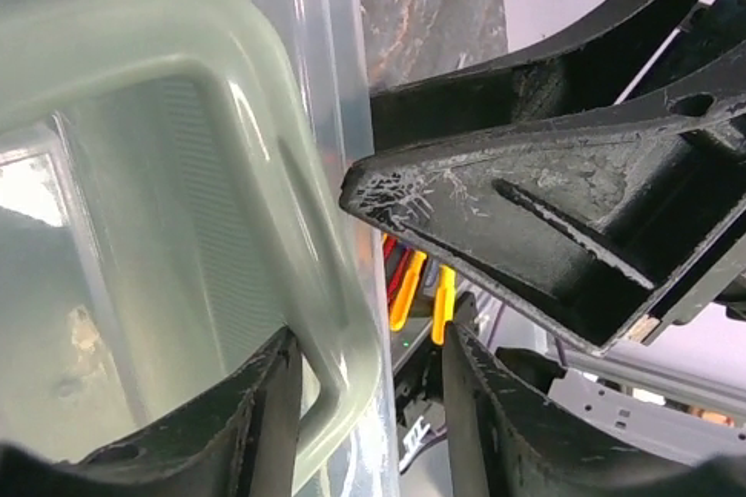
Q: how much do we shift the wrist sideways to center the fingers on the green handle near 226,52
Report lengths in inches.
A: Left by 1.2 in
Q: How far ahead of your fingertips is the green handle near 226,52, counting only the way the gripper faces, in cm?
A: Around 2.9 cm
